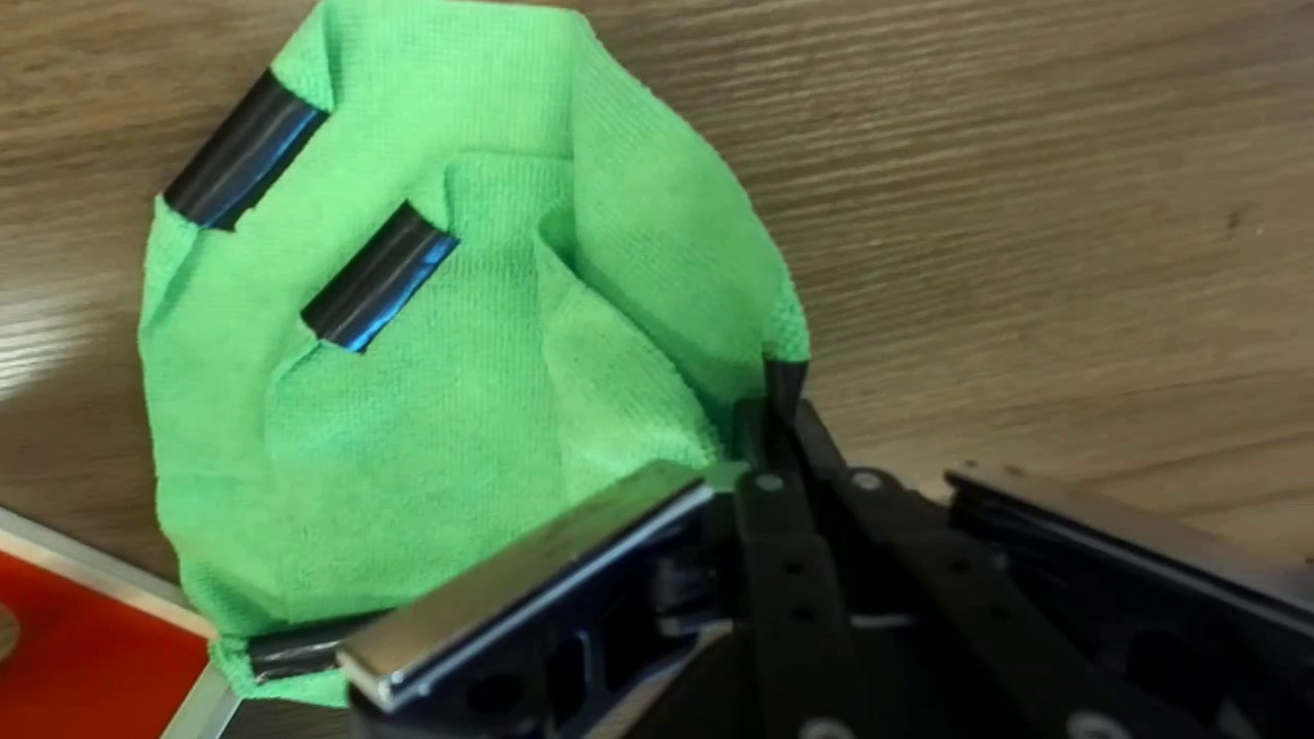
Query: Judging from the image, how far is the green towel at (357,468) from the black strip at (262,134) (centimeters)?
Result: Straight line: 9.8 centimeters.
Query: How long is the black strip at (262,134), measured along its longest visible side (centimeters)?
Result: Looks like 4.5 centimeters.
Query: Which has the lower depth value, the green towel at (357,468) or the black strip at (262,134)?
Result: That would be the black strip.
